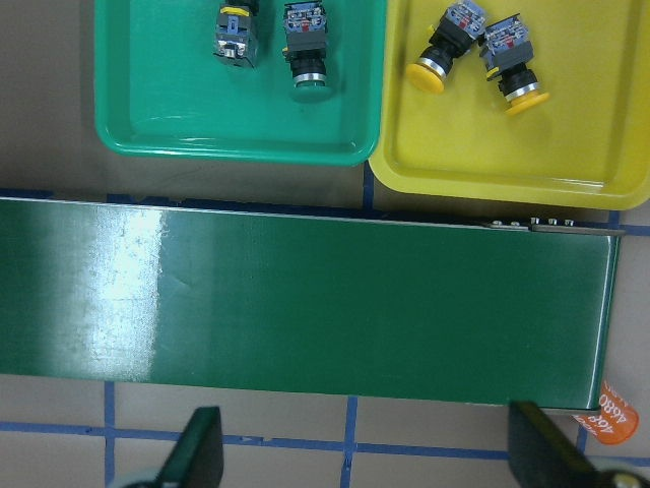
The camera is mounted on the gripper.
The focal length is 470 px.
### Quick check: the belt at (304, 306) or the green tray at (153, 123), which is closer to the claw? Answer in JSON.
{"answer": "belt"}

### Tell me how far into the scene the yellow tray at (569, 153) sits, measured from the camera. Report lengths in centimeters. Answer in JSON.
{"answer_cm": 43.9}

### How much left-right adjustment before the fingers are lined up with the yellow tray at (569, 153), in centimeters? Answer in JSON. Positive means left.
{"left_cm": -21.2}

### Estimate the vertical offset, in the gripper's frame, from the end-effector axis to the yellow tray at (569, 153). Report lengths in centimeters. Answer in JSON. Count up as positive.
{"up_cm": 11.1}

